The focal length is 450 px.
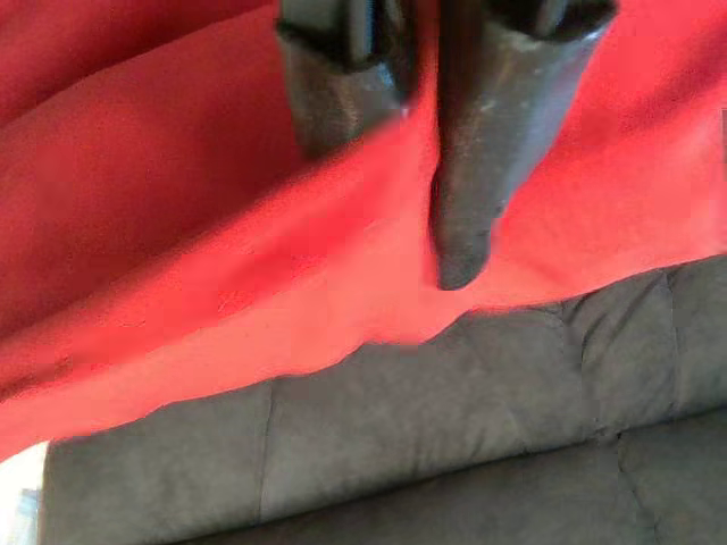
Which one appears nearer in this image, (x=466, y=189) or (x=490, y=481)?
(x=466, y=189)

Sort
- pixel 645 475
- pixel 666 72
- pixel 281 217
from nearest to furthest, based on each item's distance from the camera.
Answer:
pixel 281 217 < pixel 666 72 < pixel 645 475

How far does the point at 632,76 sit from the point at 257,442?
0.534m

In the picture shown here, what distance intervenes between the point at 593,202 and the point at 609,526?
534mm

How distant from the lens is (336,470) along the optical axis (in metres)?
0.524

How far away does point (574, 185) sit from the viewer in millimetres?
91

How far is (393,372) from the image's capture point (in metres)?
0.553

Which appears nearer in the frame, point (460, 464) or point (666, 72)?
point (666, 72)

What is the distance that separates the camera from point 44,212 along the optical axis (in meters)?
0.089

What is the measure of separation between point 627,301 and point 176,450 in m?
0.598

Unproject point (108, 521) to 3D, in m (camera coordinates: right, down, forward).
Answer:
(-0.292, 0.277, 0.504)

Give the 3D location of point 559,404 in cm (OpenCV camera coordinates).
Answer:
(24.4, 16.0, 56.1)

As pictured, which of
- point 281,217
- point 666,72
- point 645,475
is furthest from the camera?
point 645,475

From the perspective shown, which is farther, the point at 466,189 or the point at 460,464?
the point at 460,464

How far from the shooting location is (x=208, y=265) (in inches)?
2.36

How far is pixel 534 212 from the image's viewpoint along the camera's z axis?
0.308 ft

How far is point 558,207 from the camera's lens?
93 millimetres

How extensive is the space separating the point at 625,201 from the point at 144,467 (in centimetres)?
57.3

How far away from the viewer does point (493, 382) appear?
558 mm

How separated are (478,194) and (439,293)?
0.042 meters

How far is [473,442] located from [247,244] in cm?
54.0

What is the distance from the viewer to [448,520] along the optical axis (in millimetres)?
487

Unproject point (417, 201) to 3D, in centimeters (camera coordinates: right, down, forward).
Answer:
(0.7, -1.1, 6.5)
